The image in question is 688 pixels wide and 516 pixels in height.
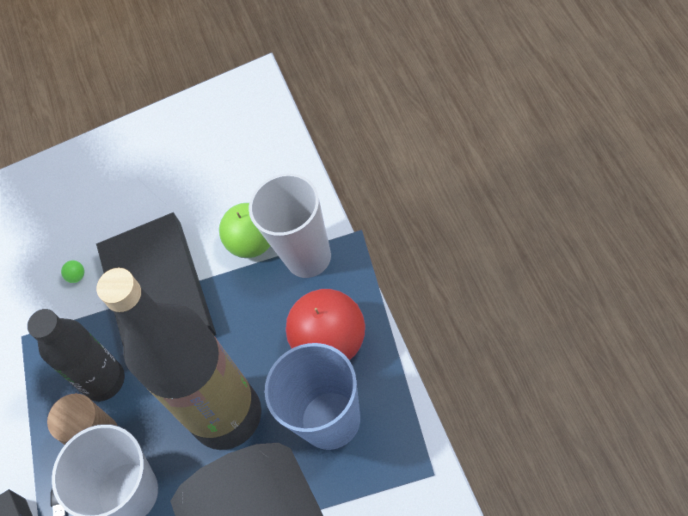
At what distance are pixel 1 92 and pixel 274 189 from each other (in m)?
1.537

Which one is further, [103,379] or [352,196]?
[352,196]

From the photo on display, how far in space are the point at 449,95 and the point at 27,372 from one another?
4.100ft

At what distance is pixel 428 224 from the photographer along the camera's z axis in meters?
2.016

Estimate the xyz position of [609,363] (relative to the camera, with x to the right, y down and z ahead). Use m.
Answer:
(0.464, 0.184, 1.818)

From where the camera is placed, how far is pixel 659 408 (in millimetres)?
1765

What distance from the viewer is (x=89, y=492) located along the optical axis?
3.384 feet

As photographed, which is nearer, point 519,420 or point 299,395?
point 299,395

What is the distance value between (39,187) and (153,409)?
1.116 ft

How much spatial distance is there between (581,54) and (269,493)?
1.738 metres

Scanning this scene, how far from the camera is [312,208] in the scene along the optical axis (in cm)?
108.5

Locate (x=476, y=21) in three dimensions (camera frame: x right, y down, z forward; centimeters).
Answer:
(28.3, -50.8, 222.7)

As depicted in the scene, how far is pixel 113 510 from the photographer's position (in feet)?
3.142

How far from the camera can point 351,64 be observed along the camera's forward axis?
223.5 centimetres

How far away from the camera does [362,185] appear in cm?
208.6

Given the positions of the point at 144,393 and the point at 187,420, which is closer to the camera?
the point at 187,420

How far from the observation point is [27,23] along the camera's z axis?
247.7 centimetres

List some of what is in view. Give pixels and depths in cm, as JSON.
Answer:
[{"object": "cup", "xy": [104, 475], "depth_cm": 105.2}]
